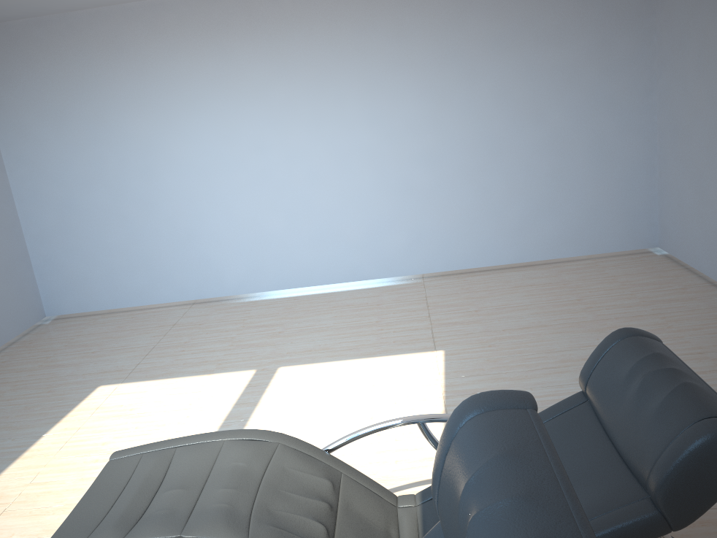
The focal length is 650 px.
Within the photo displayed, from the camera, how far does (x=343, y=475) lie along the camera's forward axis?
7.81ft

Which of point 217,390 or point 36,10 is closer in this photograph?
point 217,390

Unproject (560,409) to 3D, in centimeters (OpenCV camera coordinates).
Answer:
(72, 50, 230)

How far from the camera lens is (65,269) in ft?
21.9

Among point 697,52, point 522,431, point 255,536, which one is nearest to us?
point 522,431

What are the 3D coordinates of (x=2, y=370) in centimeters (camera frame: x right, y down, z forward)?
(-304, 87, 551)

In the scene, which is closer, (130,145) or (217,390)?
(217,390)

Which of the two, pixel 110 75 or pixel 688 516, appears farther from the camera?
pixel 110 75

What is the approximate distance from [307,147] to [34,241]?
2983mm

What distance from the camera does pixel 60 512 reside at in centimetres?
332

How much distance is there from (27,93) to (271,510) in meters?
5.64

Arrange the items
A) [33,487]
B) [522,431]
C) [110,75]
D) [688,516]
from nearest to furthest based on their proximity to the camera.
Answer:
1. [522,431]
2. [688,516]
3. [33,487]
4. [110,75]

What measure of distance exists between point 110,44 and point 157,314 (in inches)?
103

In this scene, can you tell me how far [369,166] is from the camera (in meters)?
6.26

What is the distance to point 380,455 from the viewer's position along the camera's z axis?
345 centimetres

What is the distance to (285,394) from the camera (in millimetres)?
4323

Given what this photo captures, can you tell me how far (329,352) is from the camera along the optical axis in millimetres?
4942

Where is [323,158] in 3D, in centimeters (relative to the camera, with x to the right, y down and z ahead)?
(-34, -106, 626)

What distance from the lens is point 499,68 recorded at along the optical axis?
596 cm

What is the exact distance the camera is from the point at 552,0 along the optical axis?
228 inches

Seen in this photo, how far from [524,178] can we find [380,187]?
1.39 m

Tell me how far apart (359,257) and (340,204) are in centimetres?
57

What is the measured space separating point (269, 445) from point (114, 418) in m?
2.39
